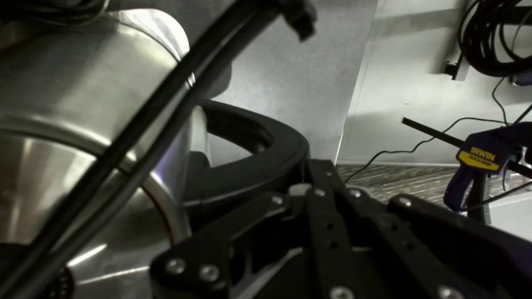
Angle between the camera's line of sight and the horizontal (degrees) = 62 degrees
